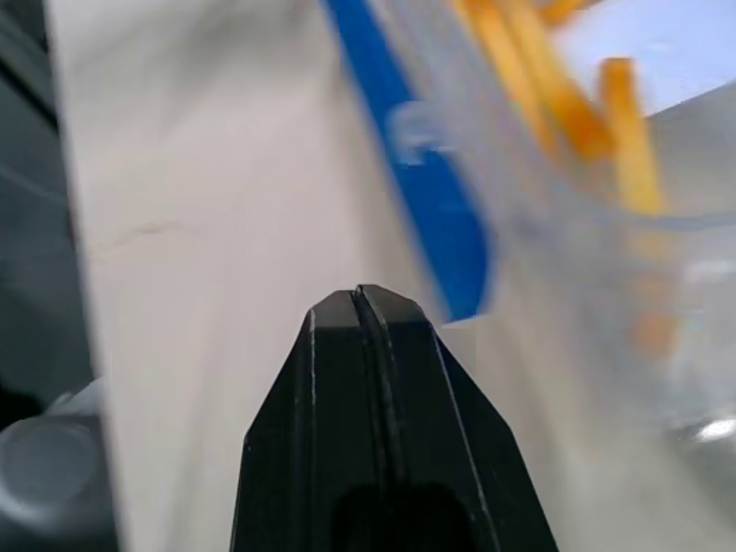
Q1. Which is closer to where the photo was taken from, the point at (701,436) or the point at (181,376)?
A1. the point at (701,436)

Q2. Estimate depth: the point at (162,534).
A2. 0.150 meters

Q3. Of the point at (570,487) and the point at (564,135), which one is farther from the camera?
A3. the point at (564,135)

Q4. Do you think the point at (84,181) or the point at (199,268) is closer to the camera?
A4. the point at (199,268)

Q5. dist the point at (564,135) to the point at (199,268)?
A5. 0.130 meters

